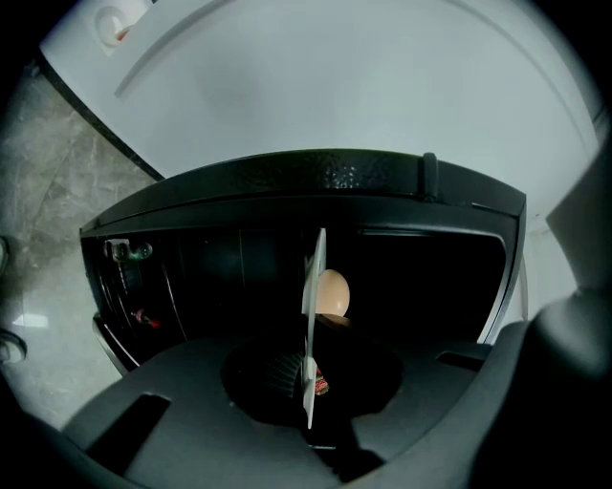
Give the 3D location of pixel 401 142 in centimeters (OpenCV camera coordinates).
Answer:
(31.1, -33.6, 36.7)

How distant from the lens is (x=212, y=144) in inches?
15.77

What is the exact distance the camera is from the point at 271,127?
35.9cm

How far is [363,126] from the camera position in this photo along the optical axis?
0.344 metres

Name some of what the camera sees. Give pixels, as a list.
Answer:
- pale round bun (333, 292)

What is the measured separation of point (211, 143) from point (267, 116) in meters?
0.232

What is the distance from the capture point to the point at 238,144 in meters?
0.400

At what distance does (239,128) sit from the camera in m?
0.361

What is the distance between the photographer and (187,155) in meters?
0.428

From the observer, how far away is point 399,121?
302 millimetres

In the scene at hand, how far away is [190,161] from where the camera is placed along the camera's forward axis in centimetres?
44.4

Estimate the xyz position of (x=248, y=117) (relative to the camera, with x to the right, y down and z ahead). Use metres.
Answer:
(-0.178, -0.387, 0.339)
